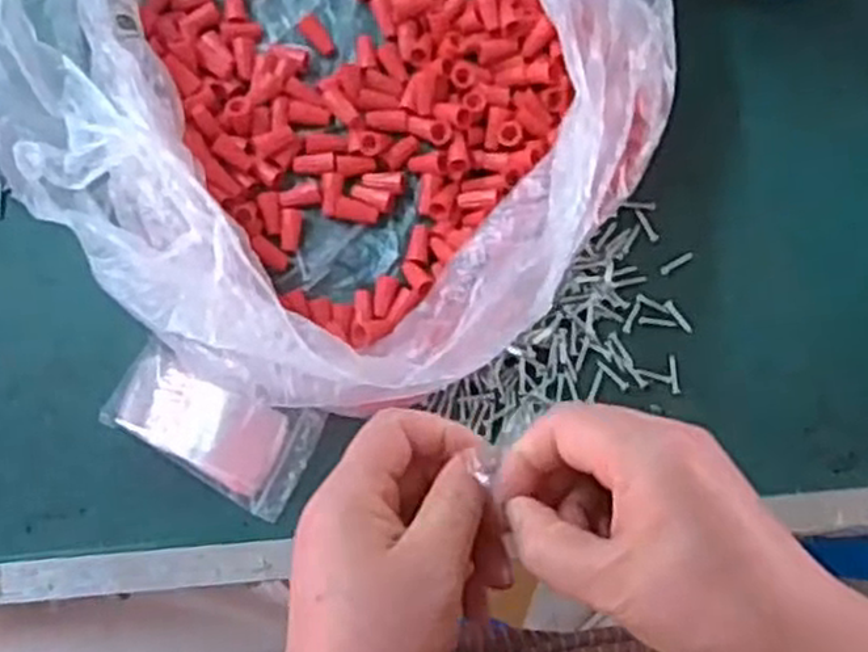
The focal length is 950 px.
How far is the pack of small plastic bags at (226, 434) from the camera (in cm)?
48.1
